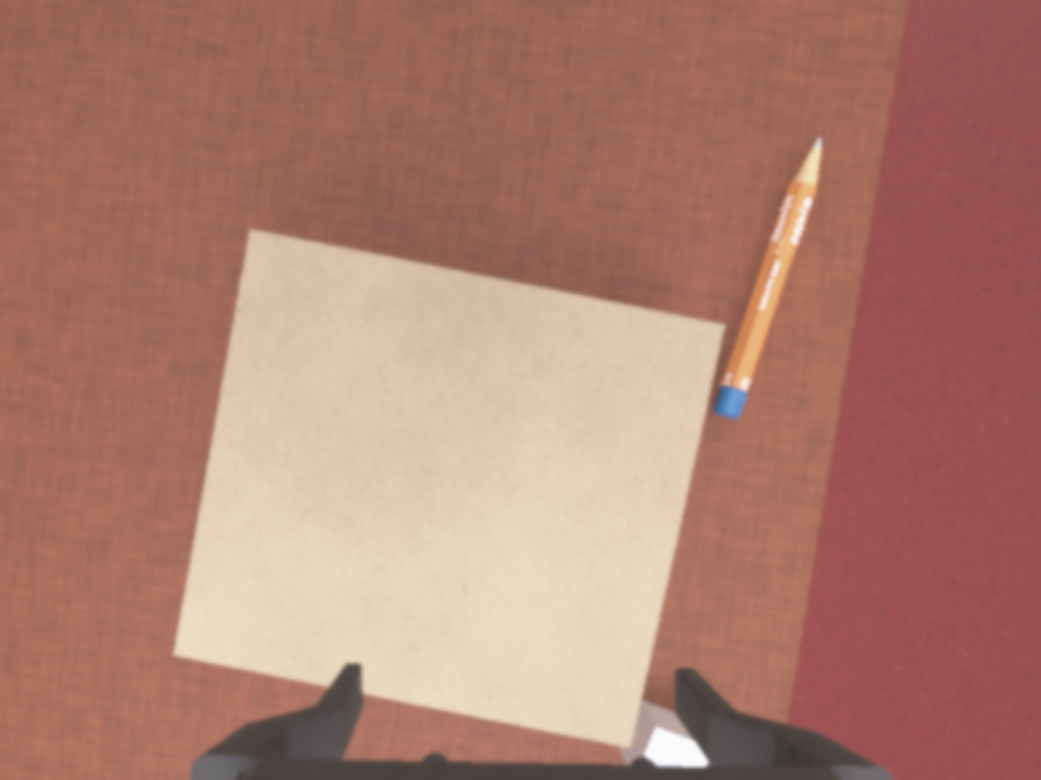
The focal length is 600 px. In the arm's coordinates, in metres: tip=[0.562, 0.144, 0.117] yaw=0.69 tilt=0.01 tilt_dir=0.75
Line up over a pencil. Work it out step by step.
Pencil: pixel (769, 288)
Spot straight below the gripper: (505, 619)
Gap right in the picture ≈ 0.109 m
Gap up in the picture ≈ 0.119 m
Picture right, in the arm's axes = (cos(yaw), sin(yaw)) = (cos(0.69), sin(0.69)) = (0.771, 0.637)
Picture up, in the arm's axes = (-sin(yaw), cos(yaw)) = (-0.637, 0.771)
Move = gap right × picture right + gap up × picture up = 0.109 × (0.771, 0.637) + 0.119 × (-0.637, 0.771) = (0.008, 0.161) m
Goal = tip + move = (0.562, 0.144) + (0.008, 0.161) = (0.570, 0.305) m
Length of the move = √(0.008² + 0.161²) = 0.161 m
Lined up to begin with (within 0.02 m)? 0.161 ≥ 0.02, so no
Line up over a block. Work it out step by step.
Block: pixel (661, 740)
Spot straight below the gripper: (505, 619)
Gap right in the picture ≈ 0.064 m
Gap up in the picture ≈ -0.061 m
Picture right, in the arm's axes = (cos(yaw), sin(yaw)) = (cos(0.69), sin(0.69)) = (0.771, 0.637)
Picture up, in the arm's axes = (-sin(yaw), cos(yaw)) = (-0.637, 0.771)
Move = gap right × picture right + gap up × picture up = 0.064 × (0.771, 0.637) + (-0.061) × (-0.637, 0.771) = (0.088, -0.006) m
Goal = tip + move = (0.562, 0.144) + (0.088, -0.006) = (0.650, 0.138) m
Length of the move = √(0.088² + (-0.006)²) = 0.088 m
Lined up to begin with (within 0.02 m)? 0.088 ≥ 0.02, so no
